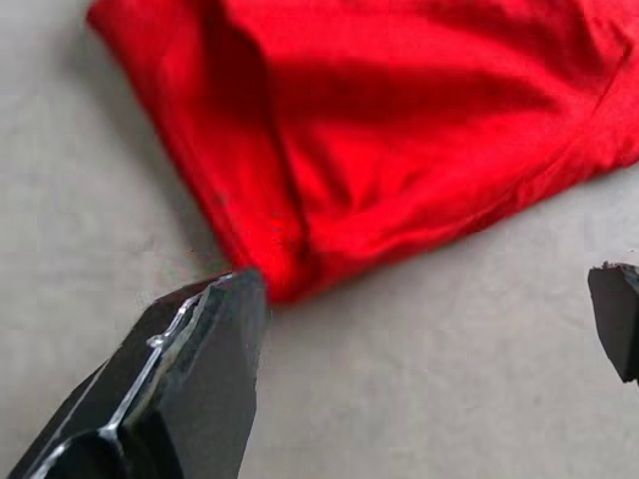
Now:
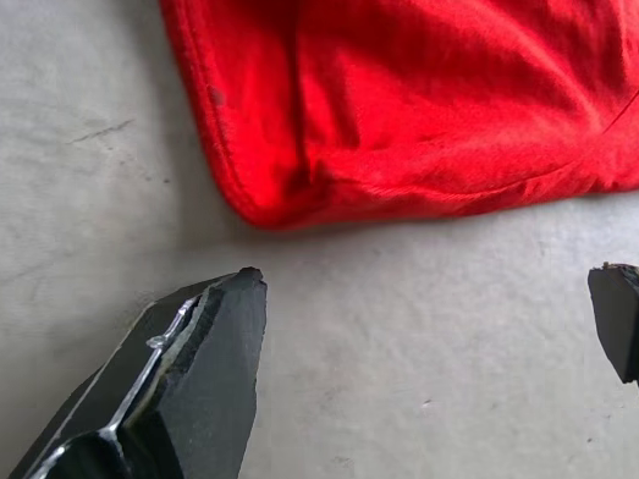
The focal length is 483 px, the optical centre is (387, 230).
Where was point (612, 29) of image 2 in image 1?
[576, 14]
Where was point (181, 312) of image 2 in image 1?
on the gripper
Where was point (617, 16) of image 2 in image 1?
[578, 0]
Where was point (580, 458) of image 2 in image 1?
[638, 434]
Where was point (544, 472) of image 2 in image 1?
[602, 453]
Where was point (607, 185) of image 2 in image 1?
[607, 165]
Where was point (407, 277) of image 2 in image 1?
[426, 303]
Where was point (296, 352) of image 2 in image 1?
[338, 393]
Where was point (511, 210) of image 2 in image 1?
[514, 215]
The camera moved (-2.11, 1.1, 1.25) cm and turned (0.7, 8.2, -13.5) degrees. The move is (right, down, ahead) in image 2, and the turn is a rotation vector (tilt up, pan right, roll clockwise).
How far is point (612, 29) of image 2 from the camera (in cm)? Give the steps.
In image 1: (576, 14)
Lens distortion: small
Corrected for the turn = (576, 14) rotated by (-0.7, -8.2, 13.5) degrees = (541, 71)
Disparity in x = 541 − 612 = -71 px
Pixels from centre = 541 − 387 = 154 px
Depth = (focal length × move right − pixels from centre × move ahead) ÷ disparity = (483 × (-2.11) − 154 × 1.25) ÷ (-71) = (-1019.13 − 192.5) ÷ (-71) = -1211.63 ÷ (-71) = 17.1 cm
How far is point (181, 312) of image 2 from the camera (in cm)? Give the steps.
In image 1: it moves with the camera, so can't triangulate
Depth ≈ 7.3 cm
